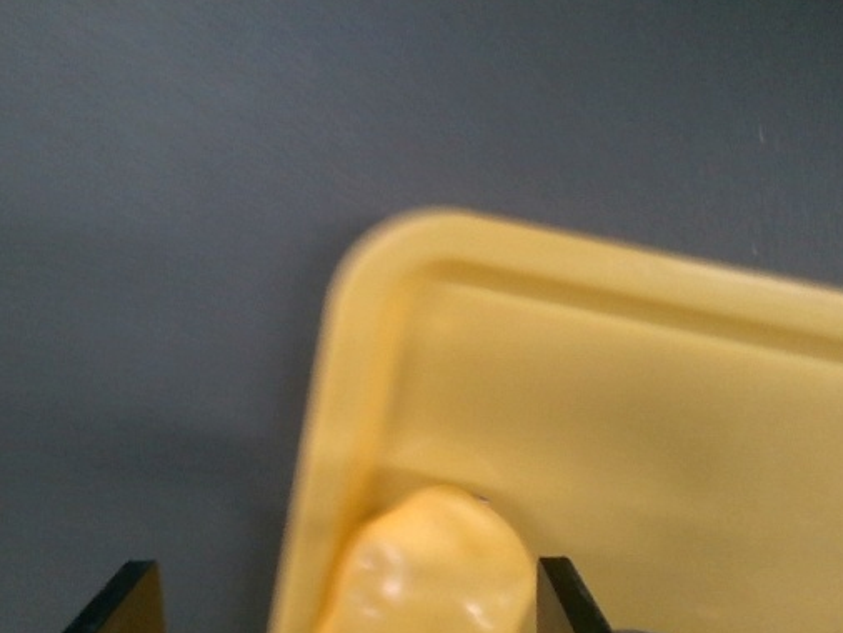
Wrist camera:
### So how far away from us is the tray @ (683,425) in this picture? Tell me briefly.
That's 24.1cm.

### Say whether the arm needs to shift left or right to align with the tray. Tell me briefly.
From what I can see, right.

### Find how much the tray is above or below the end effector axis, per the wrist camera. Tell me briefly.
Nudge it 3.0cm up.

